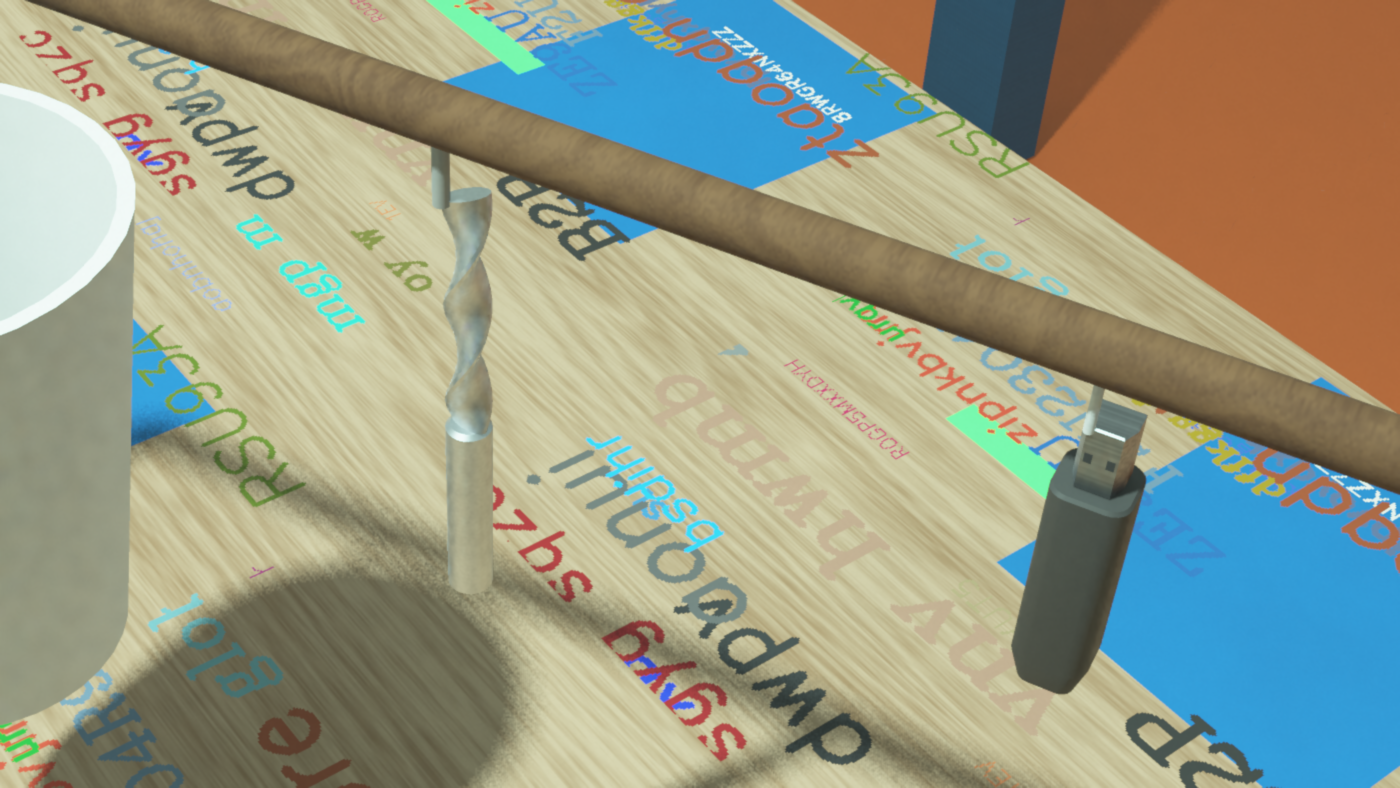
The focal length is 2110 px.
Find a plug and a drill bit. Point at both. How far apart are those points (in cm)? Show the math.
Plug: at (1080, 552), depth ≈ 31.4 cm
Drill bit: at (469, 398), depth ≈ 36.6 cm
Gap in the image plane ≈ 10.0 cm
Depth gap = 36.6 − 31.4 = 5.2 cm
Straight-line distance = √(gap in the image plane² + depth gap²) = √(10.0² + 5.2²) = 11.3 cm
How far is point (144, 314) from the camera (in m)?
0.61
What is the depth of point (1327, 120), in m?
2.09
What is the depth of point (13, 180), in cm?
38.9
